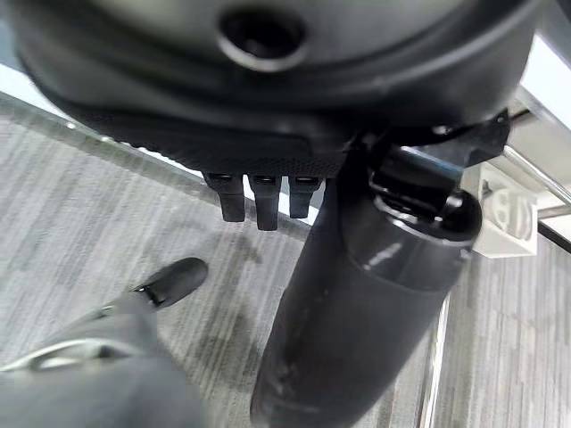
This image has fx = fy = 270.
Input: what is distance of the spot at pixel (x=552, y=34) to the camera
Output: Close to 0.244 m.
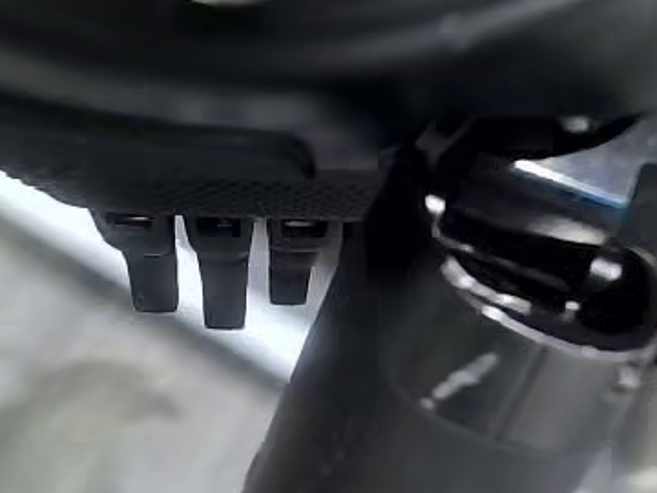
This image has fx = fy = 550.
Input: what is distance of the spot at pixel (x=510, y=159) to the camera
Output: Close to 0.073 m.
